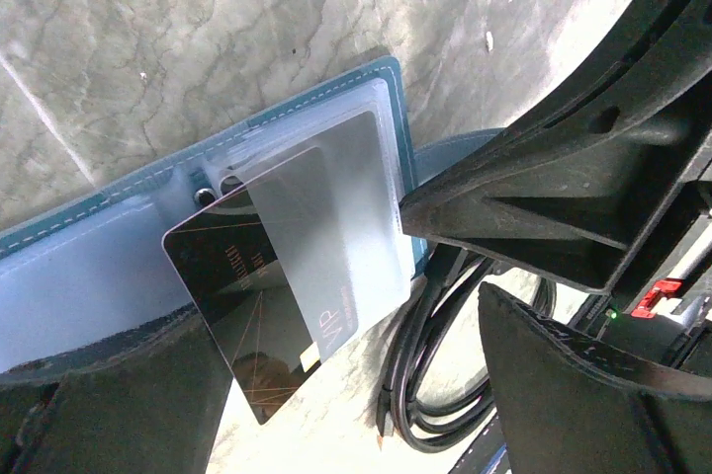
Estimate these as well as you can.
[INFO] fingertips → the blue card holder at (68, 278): 3.3in
